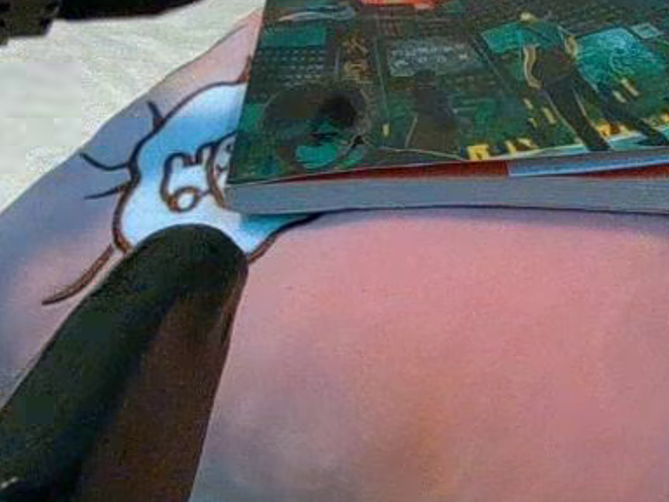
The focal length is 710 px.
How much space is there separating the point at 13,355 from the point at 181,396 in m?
0.146

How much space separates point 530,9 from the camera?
0.231 m

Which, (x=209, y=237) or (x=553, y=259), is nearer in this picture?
(x=209, y=237)

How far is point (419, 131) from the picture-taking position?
0.195 meters

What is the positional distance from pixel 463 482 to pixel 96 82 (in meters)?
0.517

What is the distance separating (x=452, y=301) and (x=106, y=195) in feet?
0.364

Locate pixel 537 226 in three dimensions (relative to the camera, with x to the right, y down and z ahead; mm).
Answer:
(54, -6, 183)

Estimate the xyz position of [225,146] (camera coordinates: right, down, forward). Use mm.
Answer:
(-33, -32, 220)

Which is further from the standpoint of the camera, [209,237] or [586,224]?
[586,224]

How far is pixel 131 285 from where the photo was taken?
3.22 inches

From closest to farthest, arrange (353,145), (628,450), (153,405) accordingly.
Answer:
(153,405), (628,450), (353,145)

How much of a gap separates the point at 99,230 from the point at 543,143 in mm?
126

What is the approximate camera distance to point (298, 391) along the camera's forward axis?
174mm

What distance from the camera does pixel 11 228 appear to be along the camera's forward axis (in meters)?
0.224

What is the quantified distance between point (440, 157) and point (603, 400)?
0.239 feet

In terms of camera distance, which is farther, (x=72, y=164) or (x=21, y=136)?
(x=21, y=136)

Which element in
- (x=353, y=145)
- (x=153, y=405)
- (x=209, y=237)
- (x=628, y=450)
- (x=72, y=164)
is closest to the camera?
(x=153, y=405)

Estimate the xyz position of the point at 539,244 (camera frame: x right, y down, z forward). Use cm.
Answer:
(5.3, -0.1, 18.0)

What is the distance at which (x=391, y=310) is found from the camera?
174 mm

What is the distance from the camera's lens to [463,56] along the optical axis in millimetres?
218

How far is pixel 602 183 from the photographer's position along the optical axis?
180 mm

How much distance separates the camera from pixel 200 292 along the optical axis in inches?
3.48

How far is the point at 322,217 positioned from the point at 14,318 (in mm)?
90
